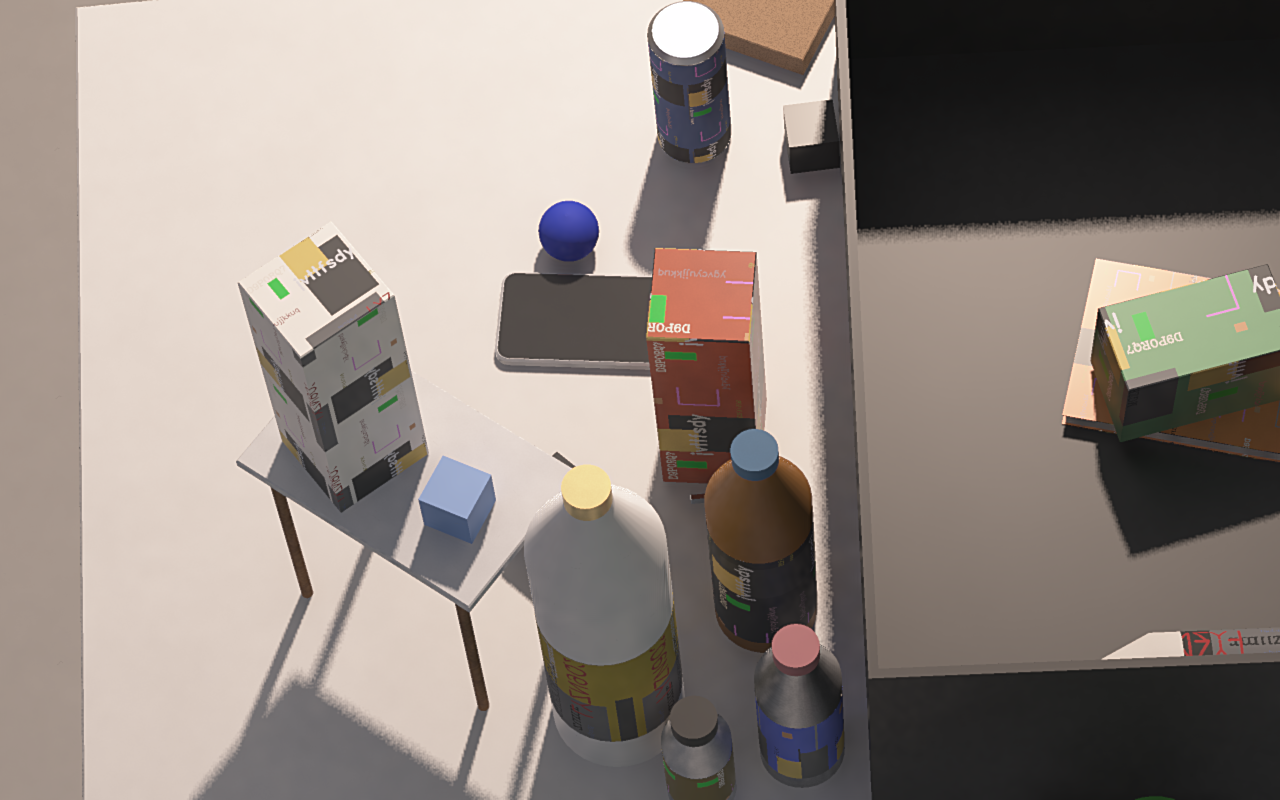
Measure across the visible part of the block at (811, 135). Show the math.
Actual size: about 4.9 cm
Endpoints: (807, 102), (816, 170)
Apparent size = sqrt((816 - 807)^2 + (170 - 102)^2) = 69 px
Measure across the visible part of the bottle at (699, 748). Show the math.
Actual size: about 4.5 cm
Endpoints: (662, 752), (732, 745)
Apparent size = sqrt((732 - 662)^2 + (752 - 745)^2) = 70 px
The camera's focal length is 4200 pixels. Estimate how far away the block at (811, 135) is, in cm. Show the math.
Depth = focal length * actual size / apparent size = 4200 * 4.9 / 69 = 298.3 cm
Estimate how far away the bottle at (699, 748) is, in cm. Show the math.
Depth = focal length * actual size / apparent size = 4200 * 4.5 / 70 = 270.0 cm
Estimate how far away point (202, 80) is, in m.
3.045
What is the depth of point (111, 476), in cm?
288.9
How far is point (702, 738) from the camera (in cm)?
264.8
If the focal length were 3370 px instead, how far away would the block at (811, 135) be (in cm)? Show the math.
Depth = focal length * actual size / apparent size = 3370 * 4.9 / 69 = 239.3 cm
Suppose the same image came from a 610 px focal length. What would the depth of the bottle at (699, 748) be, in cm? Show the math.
Depth = focal length * actual size / apparent size = 610 * 4.5 / 70 = 39.2 cm
